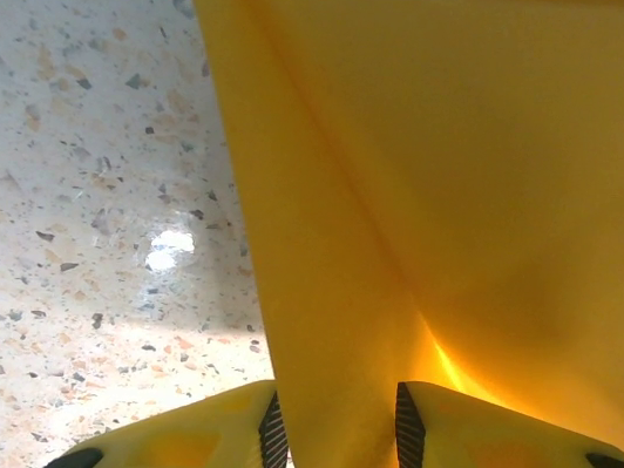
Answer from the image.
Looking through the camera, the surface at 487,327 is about 4.0 in away.
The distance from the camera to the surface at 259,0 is 2.9 in.
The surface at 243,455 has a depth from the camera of 2.5 in.
